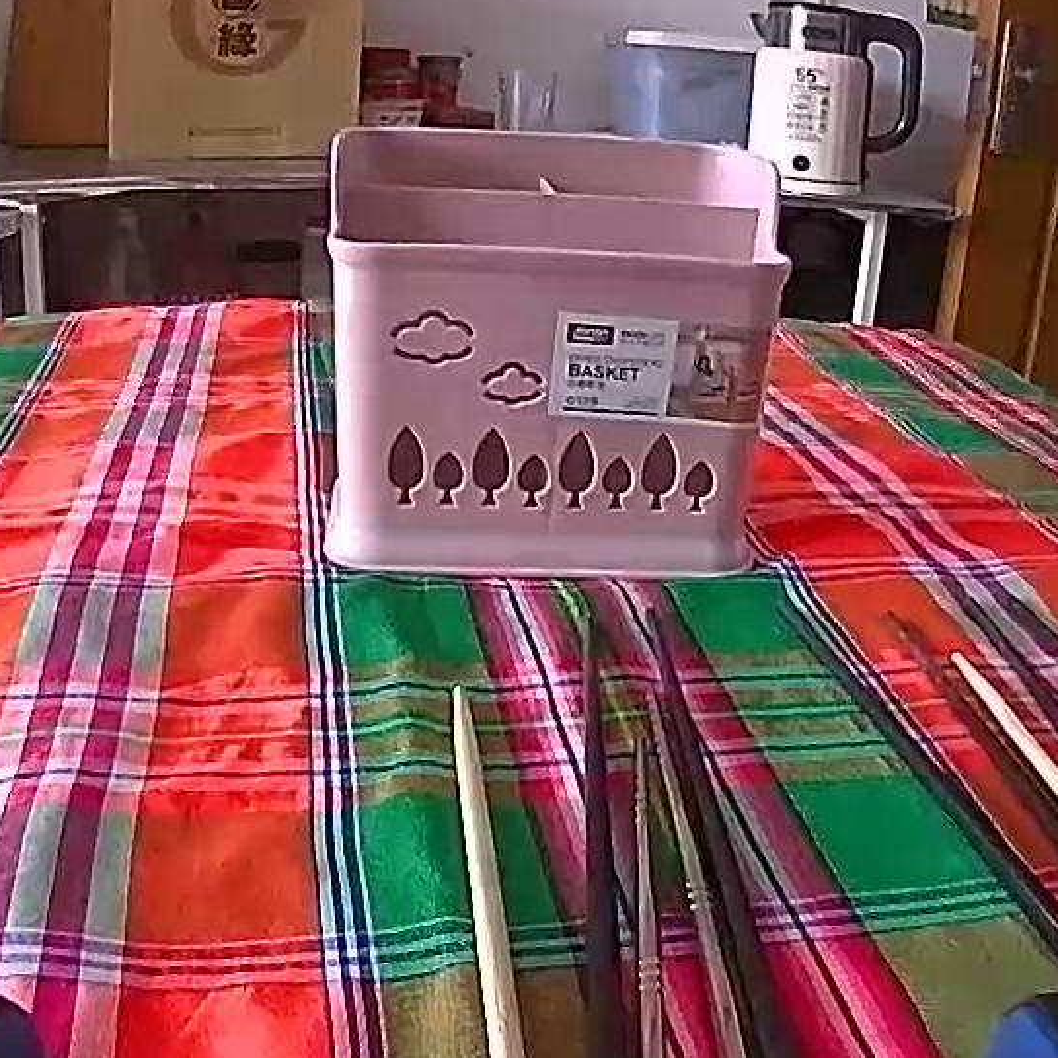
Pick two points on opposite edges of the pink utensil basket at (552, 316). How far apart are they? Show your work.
True size ≈ 14.0 cm
Edge pixels: (335, 350), (769, 357)
Apparent size = sqrt((769 - 335)^2 + (357 - 350)^2) = 434 px
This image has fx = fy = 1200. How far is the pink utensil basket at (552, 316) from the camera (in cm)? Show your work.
Depth = focal length * true size / apparent size = 1200 * 14.0 / 434 = 38.7 cm
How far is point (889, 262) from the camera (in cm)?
144.9
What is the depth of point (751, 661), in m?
0.36
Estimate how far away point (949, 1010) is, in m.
0.23
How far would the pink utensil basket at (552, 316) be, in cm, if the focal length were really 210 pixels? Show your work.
Depth = focal length * true size / apparent size = 210 * 14.0 / 434 = 6.8 cm
